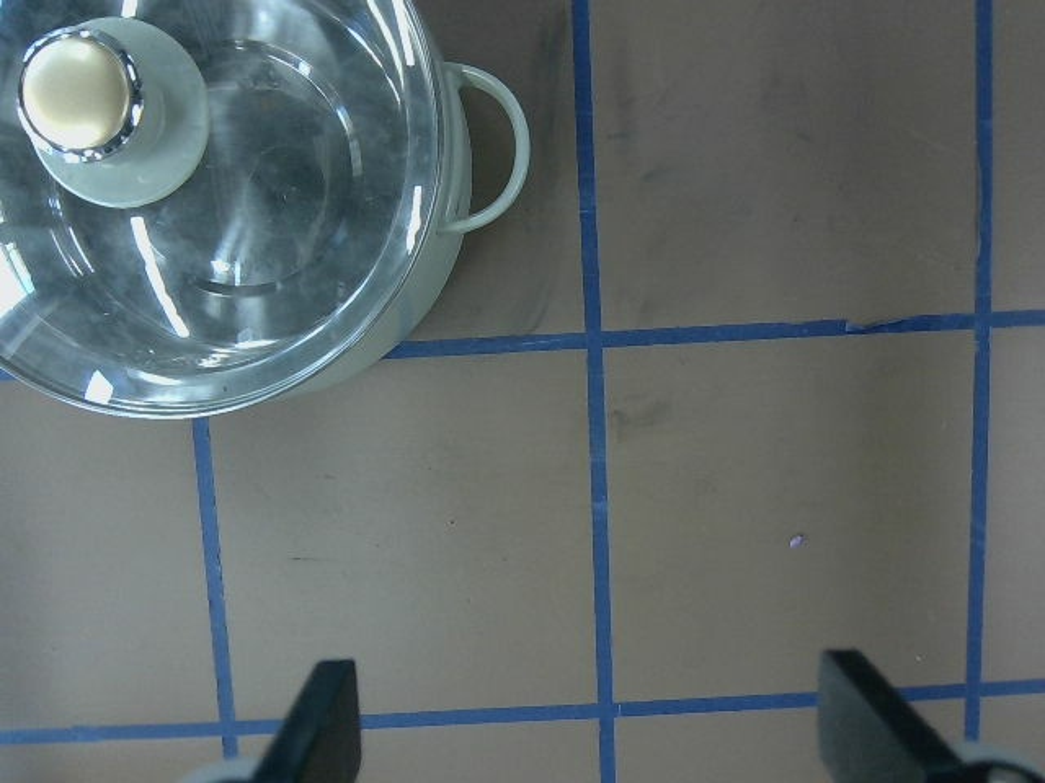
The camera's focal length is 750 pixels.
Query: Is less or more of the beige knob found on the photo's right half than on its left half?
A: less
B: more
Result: A: less
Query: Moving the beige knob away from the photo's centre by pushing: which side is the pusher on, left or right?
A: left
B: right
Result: B: right
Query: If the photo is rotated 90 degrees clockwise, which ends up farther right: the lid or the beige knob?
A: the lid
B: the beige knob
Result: B: the beige knob
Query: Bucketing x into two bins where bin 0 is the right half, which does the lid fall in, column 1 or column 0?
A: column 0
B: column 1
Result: B: column 1
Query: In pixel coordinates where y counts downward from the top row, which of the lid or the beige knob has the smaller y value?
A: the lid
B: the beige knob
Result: B: the beige knob
